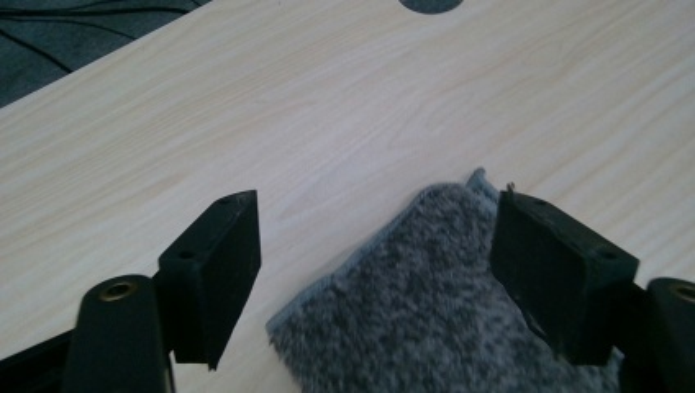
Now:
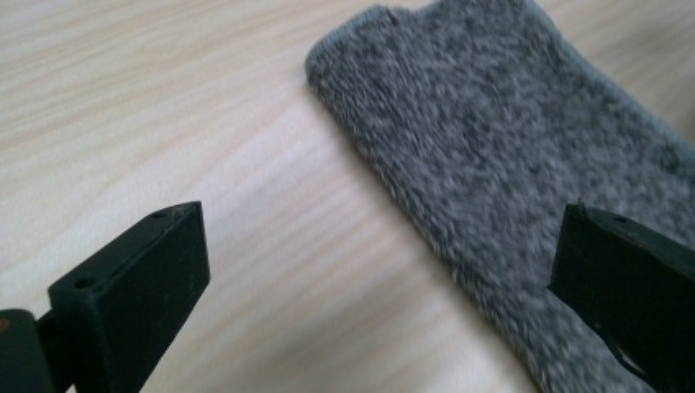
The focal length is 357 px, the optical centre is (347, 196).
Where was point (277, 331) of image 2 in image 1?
out of view
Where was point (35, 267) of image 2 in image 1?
out of view
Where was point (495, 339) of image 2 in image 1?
out of view
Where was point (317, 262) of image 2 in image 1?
out of view
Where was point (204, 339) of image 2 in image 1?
out of view
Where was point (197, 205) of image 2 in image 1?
on the gripper
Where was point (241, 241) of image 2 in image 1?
out of view
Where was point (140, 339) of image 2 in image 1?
on the gripper
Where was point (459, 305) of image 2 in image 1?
out of view
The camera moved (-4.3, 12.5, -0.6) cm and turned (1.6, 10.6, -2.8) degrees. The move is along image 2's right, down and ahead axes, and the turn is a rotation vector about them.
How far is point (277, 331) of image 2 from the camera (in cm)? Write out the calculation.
Match in image 1: out of view, so can't triangulate
Estimated depth ≈ 12.7 cm
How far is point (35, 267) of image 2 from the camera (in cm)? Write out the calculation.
Match in image 1: out of view, so can't triangulate
Estimated depth ≈ 12.4 cm
